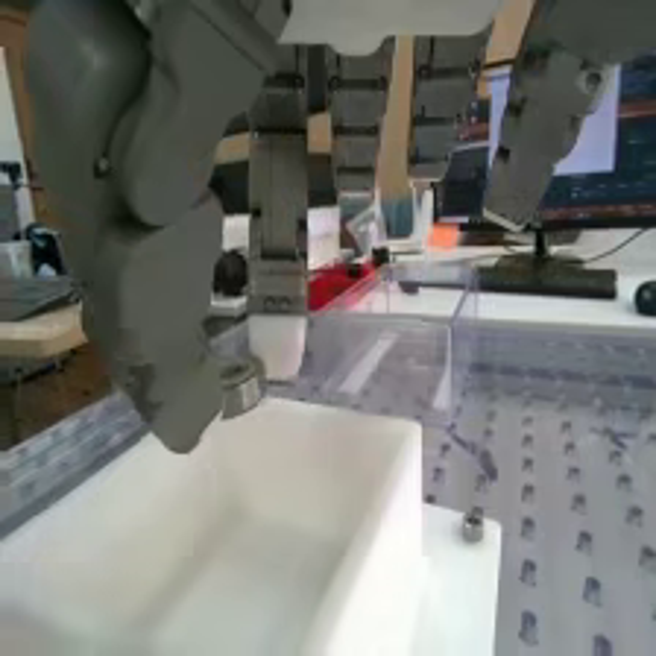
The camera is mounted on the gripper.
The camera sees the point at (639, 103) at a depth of 873 millimeters.
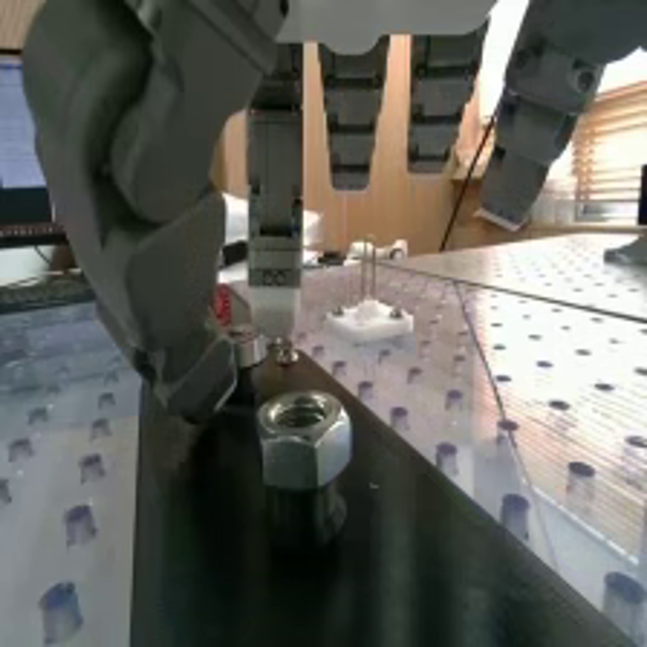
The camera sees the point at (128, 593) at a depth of 80 millimeters.
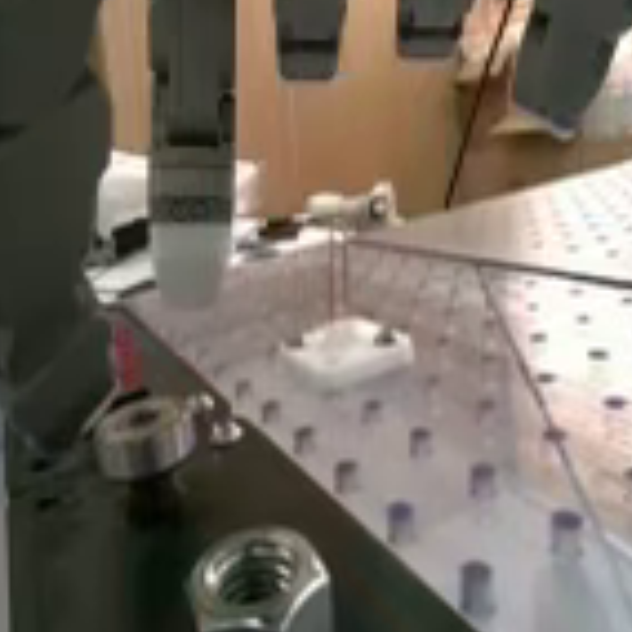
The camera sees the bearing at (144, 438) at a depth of 135 millimeters.
